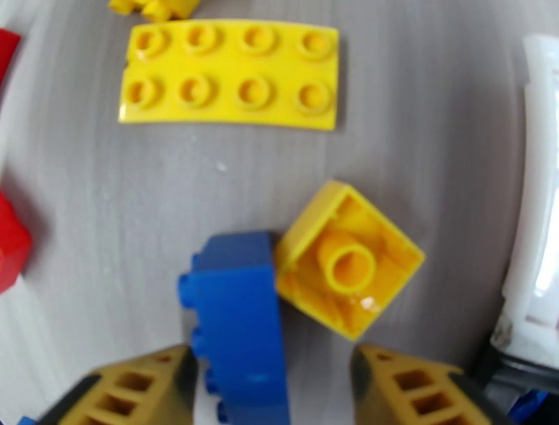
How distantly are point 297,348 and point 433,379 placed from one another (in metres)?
0.056

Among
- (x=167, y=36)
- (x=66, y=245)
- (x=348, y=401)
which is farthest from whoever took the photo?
(x=348, y=401)

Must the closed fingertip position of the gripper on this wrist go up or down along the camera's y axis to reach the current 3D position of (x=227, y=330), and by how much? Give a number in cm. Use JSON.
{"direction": "up", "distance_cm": 2.2}

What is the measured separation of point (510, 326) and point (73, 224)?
168 mm

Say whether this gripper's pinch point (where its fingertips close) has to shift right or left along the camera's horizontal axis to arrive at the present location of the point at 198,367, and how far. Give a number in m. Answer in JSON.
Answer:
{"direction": "left", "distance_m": 0.033}

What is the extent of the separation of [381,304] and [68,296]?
11.9 cm

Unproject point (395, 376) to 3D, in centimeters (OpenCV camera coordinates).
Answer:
(3.4, 4.5, 6.8)

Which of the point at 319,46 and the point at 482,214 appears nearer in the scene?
the point at 319,46

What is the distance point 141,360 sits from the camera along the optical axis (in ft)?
0.240

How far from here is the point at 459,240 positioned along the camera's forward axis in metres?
0.098

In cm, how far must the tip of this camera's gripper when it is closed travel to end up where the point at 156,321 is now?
4.9

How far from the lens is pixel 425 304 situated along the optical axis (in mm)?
103

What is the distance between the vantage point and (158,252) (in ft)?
0.302

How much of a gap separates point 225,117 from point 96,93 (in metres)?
0.051

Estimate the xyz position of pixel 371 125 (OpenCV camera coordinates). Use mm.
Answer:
(30, -29, 88)

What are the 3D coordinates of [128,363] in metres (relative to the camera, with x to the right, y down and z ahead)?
(-0.044, 0.044, 0.070)

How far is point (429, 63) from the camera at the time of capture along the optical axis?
0.084 m

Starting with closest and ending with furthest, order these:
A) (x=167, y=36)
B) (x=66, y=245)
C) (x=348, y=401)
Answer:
(x=167, y=36) < (x=66, y=245) < (x=348, y=401)

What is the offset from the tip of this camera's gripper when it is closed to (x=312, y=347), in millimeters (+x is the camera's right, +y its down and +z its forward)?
(11, 1, 13)

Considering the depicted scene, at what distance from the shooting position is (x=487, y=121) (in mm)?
89

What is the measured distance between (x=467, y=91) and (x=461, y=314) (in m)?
0.095

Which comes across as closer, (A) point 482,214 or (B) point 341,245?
(B) point 341,245

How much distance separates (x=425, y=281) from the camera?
10.0cm

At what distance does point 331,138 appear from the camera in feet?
0.289

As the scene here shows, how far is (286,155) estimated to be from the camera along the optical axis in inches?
3.48

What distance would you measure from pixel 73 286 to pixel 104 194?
0.043 meters
